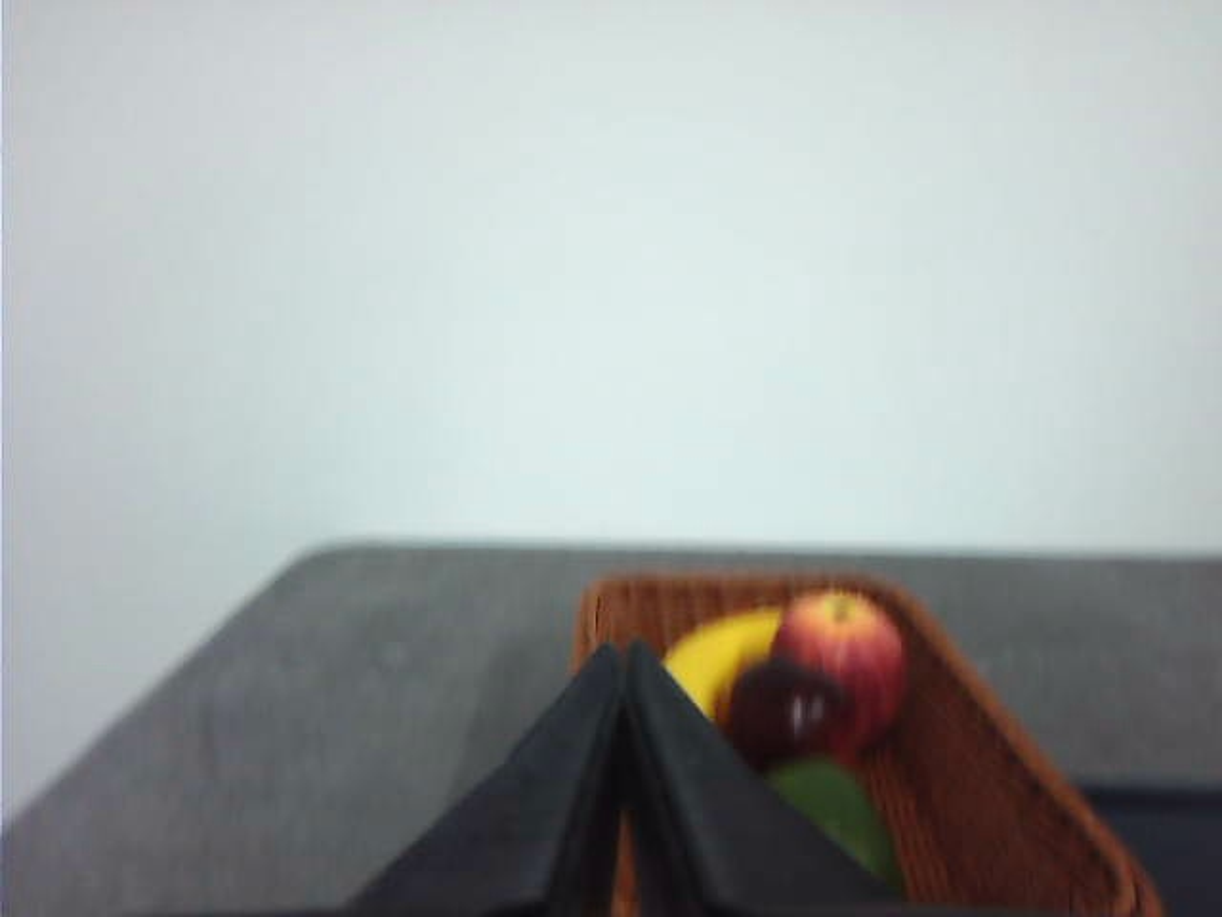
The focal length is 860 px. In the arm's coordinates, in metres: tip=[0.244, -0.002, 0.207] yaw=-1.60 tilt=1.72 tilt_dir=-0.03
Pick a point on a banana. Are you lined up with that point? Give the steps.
Banana: at (720, 658)
Going straight down, the gripper lands: below the image
Offset right in the image: about 0.044 m
Offset up in the image: about 0.277 m
Image right, in the arm's axes = (cos(yaw), sin(yaw)) = (cos(-1.60), sin(-1.60)) = (-0.029, -1.000)
Image up, in the arm's axes = (-sin(yaw), cos(yaw)) = (1.000, -0.029)
Move = offset right * image right + offset up * image up = 0.044 * (-0.029, -1.000) + 0.277 * (1.000, -0.029) = (0.276, -0.052) m
New position = tip + move = (0.244, -0.002) + (0.276, -0.052) = (0.520, -0.054) m
Distance to move = sqrt(0.276^2 + (-0.052)^2) = 0.281 m
Lined up (within 0.02 m)? 0.281 >= 0.02, so no
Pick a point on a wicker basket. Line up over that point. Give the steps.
Wicker basket: at (993, 765)
Going straight down, the gripper lands: below the image
Offset right in the image: about 0.147 m
Offset up in the image: about 0.205 m
Image right, in the arm's axes = (cos(yaw), sin(yaw)) = (cos(-1.60), sin(-1.60)) = (-0.029, -1.000)
Image up, in the arm's axes = (-sin(yaw), cos(yaw)) = (1.000, -0.029)
Move = offset right * image right + offset up * image up = 0.147 * (-0.029, -1.000) + 0.205 * (1.000, -0.029) = (0.201, -0.153) m
New position = tip + move = (0.244, -0.002) + (0.201, -0.153) = (0.445, -0.155) m
Distance to move = sqrt(0.201^2 + (-0.153)^2) = 0.253 m
Already lined up (within 0.02 m)? 0.253 >= 0.02, so no
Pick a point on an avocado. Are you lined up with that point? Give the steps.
Avocado: at (841, 812)
Going straight down, the gripper lands: below the image
Offset right in the image: about 0.072 m
Offset up in the image: about 0.150 m
Image right, in the arm's axes = (cos(yaw), sin(yaw)) = (cos(-1.60), sin(-1.60)) = (-0.029, -1.000)
Image up, in the arm's axes = (-sin(yaw), cos(yaw)) = (1.000, -0.029)
Move = offset right * image right + offset up * image up = 0.072 * (-0.029, -1.000) + 0.150 * (1.000, -0.029) = (0.148, -0.076) m
New position = tip + move = (0.244, -0.002) + (0.148, -0.076) = (0.392, -0.078) m
Distance to move = sqrt(0.148^2 + (-0.076)^2) = 0.166 m
Lined up (within 0.02 m)? 0.166 >= 0.02, so no
